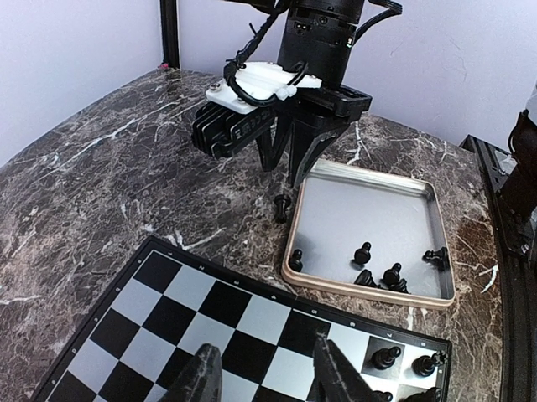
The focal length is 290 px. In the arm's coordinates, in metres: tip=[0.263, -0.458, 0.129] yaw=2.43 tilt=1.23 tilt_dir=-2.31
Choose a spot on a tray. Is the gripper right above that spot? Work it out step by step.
Tray: at (349, 207)
Where the gripper would land: (256, 393)
Offset right in the image ≈ 0.103 m
Offset up in the image ≈ 0.192 m
Image right, in the arm's axes = (cos(yaw), sin(yaw)) = (cos(2.43), sin(2.43)) = (-0.757, 0.653)
Image up, in the arm's axes = (-sin(yaw), cos(yaw)) = (-0.653, -0.757)
Move = offset right × image right + offset up × image up = 0.103 × (-0.757, 0.653) + 0.192 × (-0.653, -0.757) = (-0.203, -0.078) m
Target = tip + move = (0.263, -0.458) + (-0.203, -0.078) = (0.060, -0.536) m
Length of the move = √((-0.203)² + (-0.078)²) = 0.217 m
Lined up (within 0.02 m)? 0.217 ≥ 0.02, so no
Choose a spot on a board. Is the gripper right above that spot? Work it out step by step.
Board: at (172, 301)
Where the gripper would land: (256, 393)
Offset right in the image ≈ -0.065 m
Offset up in the image ≈ 0.067 m
Image right, in the arm's axes = (cos(yaw), sin(yaw)) = (cos(2.43), sin(2.43)) = (-0.757, 0.653)
Image up, in the arm's axes = (-sin(yaw), cos(yaw)) = (-0.653, -0.757)
Move = offset right × image right + offset up × image up = -0.065 × (-0.757, 0.653) + 0.067 × (-0.653, -0.757) = (0.005, -0.093) m
Target = tip + move = (0.263, -0.458) + (0.005, -0.093) = (0.268, -0.551) m
Length of the move = √(0.005² + (-0.093)²) = 0.093 m
Lined up (within 0.02 m)? 0.093 ≥ 0.02, so no
